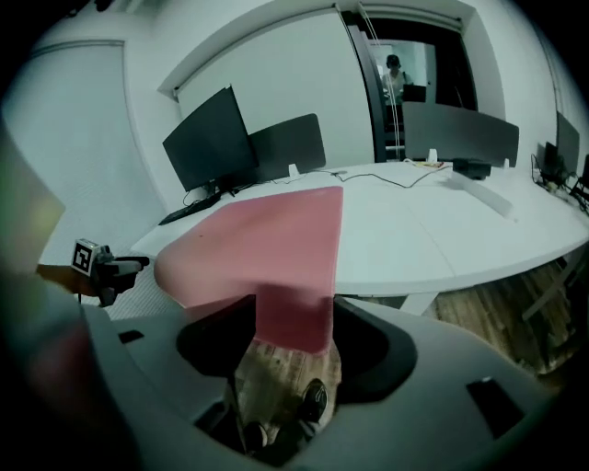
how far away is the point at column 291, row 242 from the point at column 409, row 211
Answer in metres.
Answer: approx 0.204m
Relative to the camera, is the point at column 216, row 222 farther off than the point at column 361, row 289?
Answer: Yes.
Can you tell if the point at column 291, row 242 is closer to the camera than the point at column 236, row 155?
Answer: Yes.
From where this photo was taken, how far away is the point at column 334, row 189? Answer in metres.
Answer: I'd say 0.351m.
